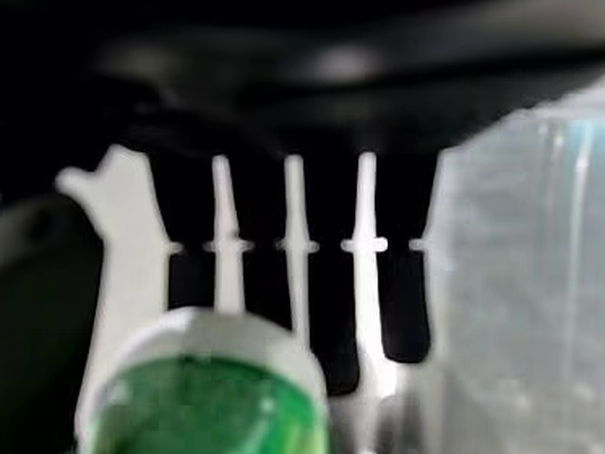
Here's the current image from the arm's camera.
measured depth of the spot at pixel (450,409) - 12.6 cm
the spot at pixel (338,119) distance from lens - 6.7 cm
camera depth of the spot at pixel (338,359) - 12.0 cm
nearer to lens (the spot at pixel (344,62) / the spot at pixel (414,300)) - the spot at pixel (344,62)
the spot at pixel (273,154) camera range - 8.3 cm
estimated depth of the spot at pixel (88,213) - 7.1 cm
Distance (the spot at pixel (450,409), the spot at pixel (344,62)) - 10.3 cm
